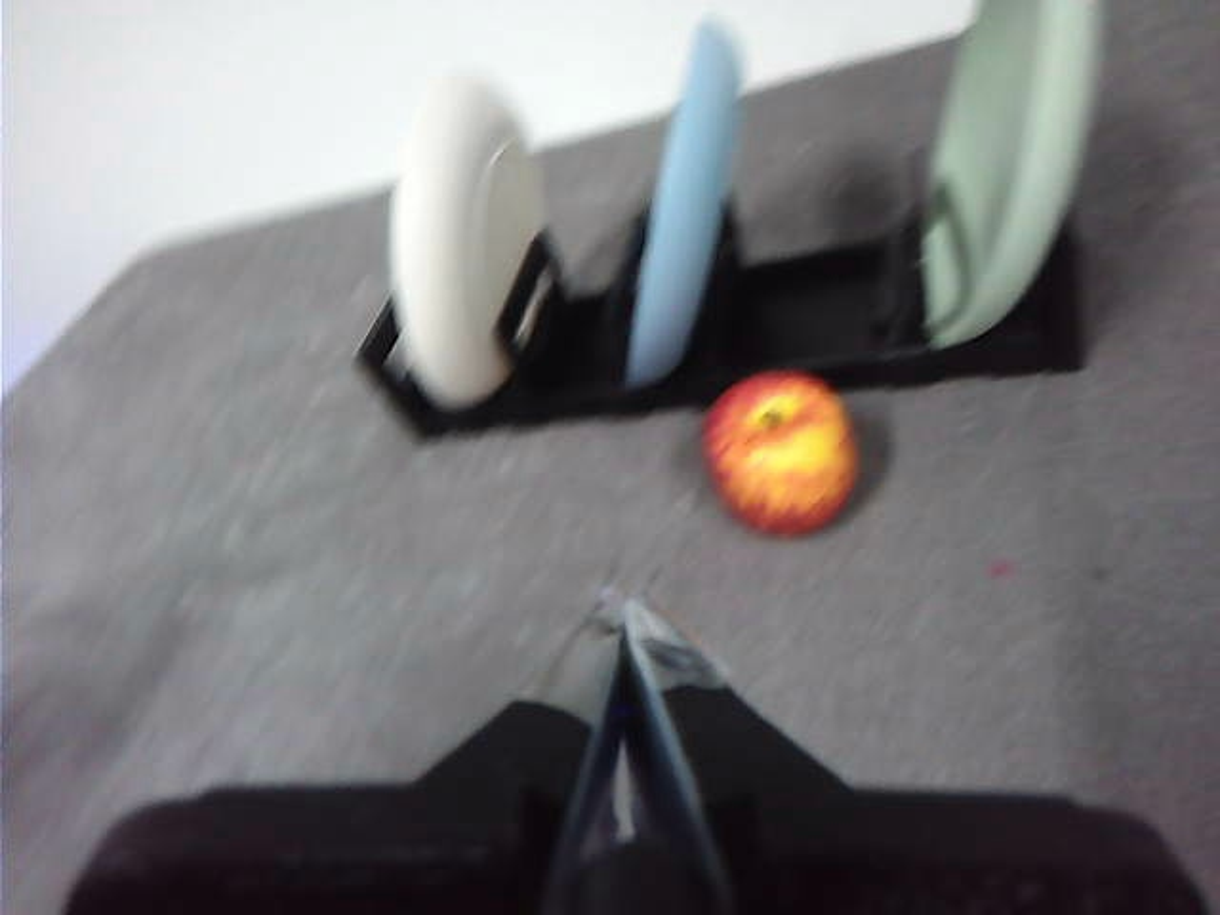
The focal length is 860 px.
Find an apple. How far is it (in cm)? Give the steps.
Location: (776, 429)
Edges: (753, 378), (813, 528)
Size in pixels = sqrt((813 - 753)^2 + (528 - 378)^2) = 162 px
Real size: about 7.7 cm
Depth = focal length * real size / size in pixels = 860 * 7.7 / 162 = 40.9 cm
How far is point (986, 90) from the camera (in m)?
0.456
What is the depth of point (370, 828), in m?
0.055
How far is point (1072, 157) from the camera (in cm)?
33.9
